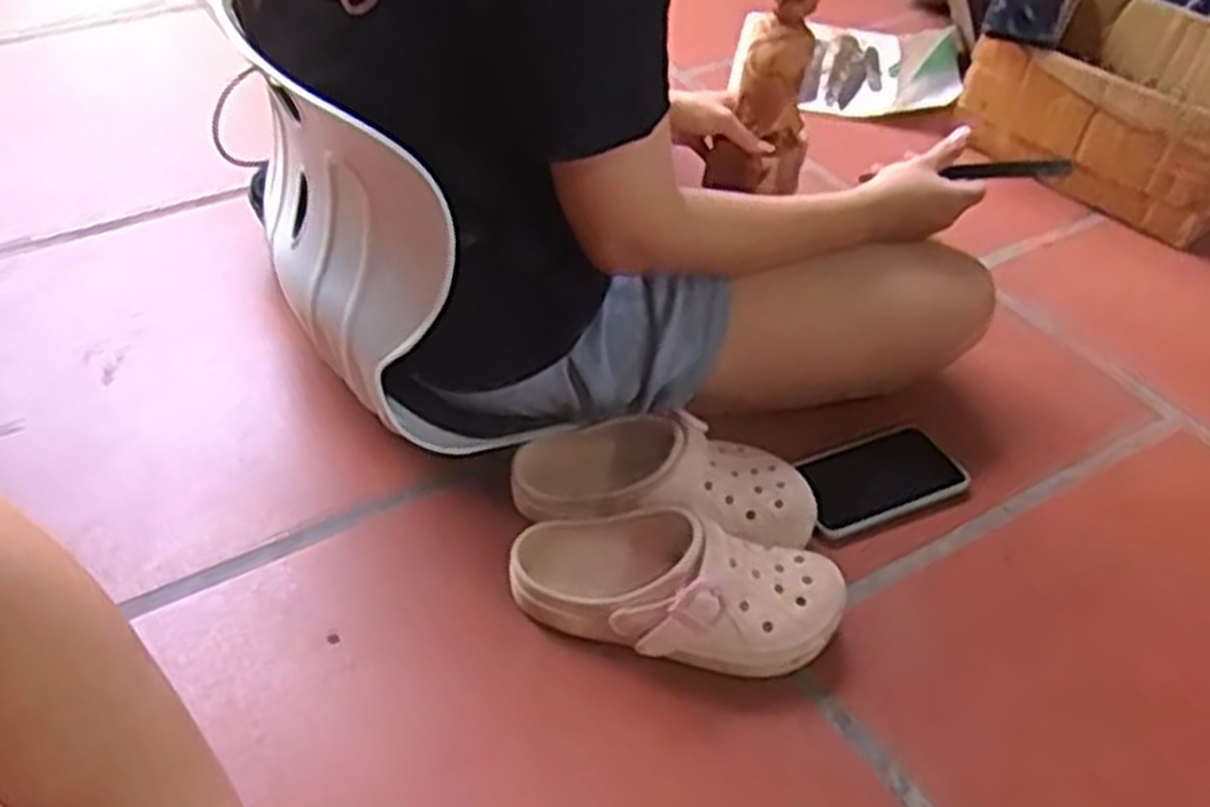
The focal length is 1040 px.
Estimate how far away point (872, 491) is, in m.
0.910
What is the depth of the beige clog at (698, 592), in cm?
78.4
